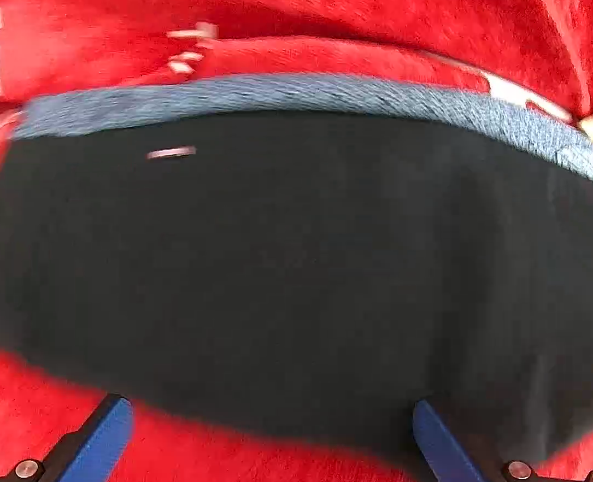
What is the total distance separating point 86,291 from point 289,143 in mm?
131

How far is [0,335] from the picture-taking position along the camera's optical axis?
12.9 cm

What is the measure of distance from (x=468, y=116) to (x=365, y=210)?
0.321ft

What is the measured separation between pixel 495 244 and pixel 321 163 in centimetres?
9.9

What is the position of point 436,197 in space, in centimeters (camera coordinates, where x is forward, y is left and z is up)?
(16.2, -7.2, 2.4)

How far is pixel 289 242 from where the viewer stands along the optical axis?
0.503 feet

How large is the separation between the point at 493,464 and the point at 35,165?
287 mm

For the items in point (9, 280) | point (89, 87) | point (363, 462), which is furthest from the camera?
point (89, 87)

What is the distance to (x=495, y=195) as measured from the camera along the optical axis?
16.4cm

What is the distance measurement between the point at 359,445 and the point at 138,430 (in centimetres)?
9.2

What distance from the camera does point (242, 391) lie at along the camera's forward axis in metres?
0.122

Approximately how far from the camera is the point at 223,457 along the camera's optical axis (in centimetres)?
10.8

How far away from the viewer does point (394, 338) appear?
13.0 cm

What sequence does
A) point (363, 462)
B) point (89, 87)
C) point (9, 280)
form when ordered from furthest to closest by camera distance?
point (89, 87), point (9, 280), point (363, 462)

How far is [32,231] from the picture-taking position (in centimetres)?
16.0

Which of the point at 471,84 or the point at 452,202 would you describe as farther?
the point at 471,84

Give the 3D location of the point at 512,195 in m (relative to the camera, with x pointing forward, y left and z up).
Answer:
(0.165, -0.124, 0.031)

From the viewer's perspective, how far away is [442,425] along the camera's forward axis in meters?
0.084

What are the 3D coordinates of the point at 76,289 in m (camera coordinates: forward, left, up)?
(0.145, 0.112, -0.021)

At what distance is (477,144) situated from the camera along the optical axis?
178mm

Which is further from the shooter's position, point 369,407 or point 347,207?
point 347,207

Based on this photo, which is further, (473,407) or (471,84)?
(471,84)

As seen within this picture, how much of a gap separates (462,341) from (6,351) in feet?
0.755
